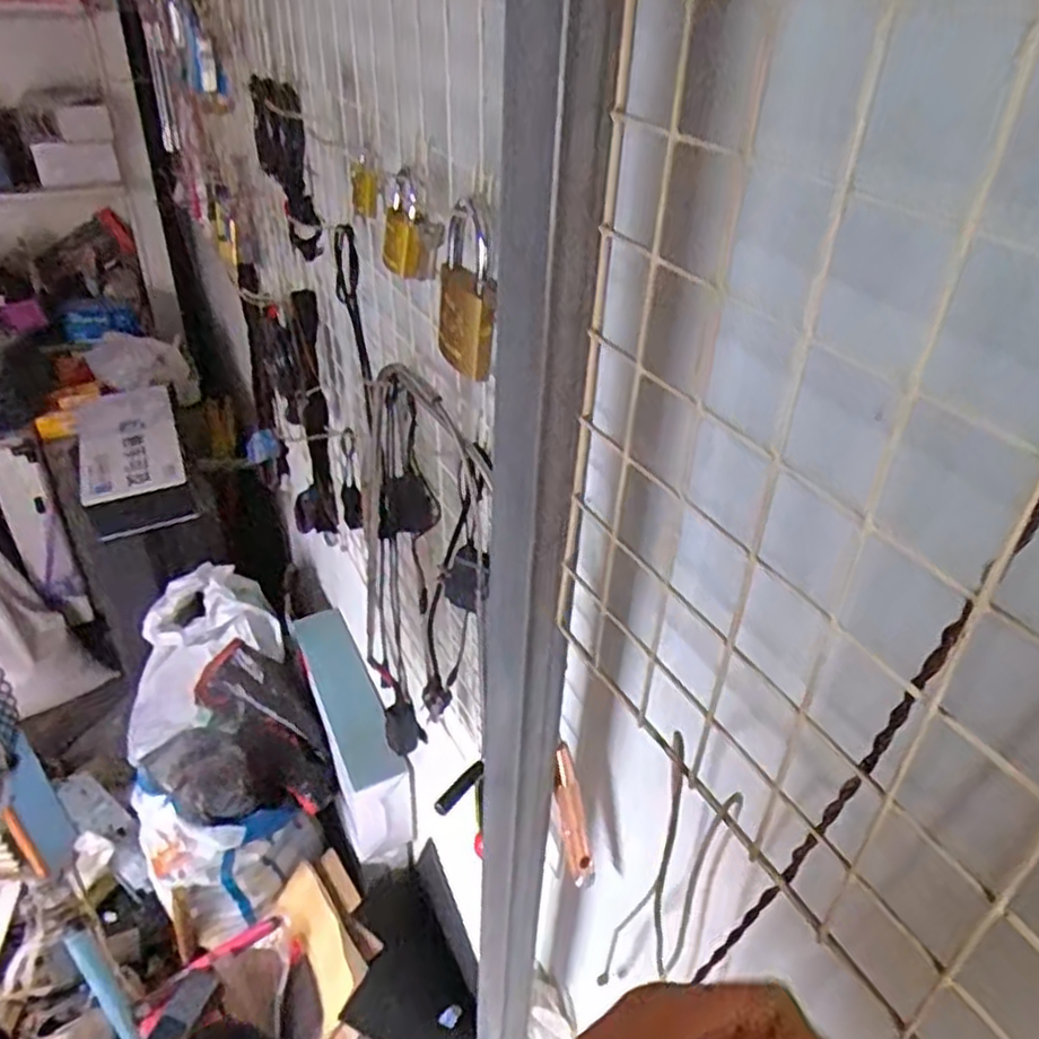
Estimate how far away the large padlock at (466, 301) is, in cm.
49.9
